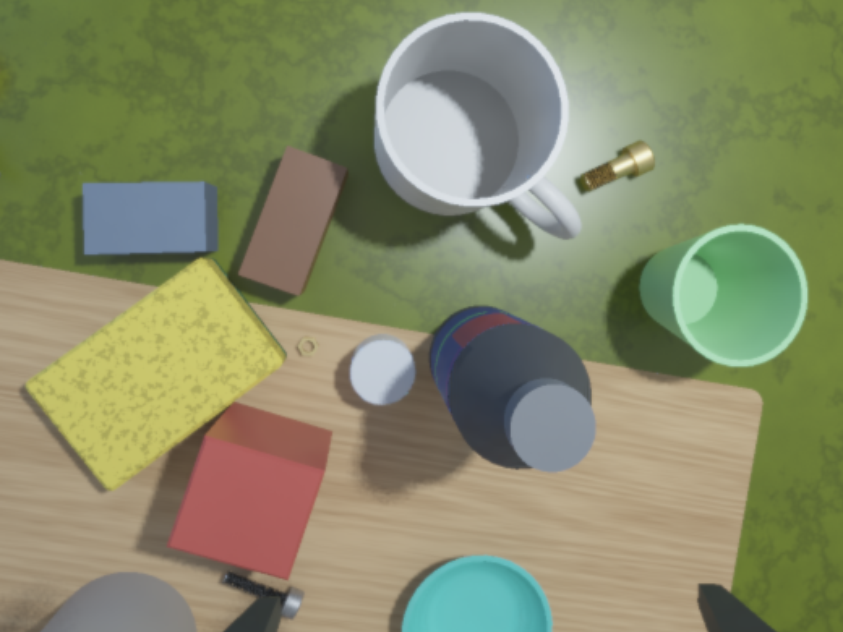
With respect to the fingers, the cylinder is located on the left.
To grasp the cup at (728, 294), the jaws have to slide right.
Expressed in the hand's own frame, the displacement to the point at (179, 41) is 0.160m left, 0.099m up and 0.320m forward.
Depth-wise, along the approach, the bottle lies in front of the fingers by 0.147m.
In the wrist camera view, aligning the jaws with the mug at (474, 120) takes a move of 0.002m left and 0.056m up.
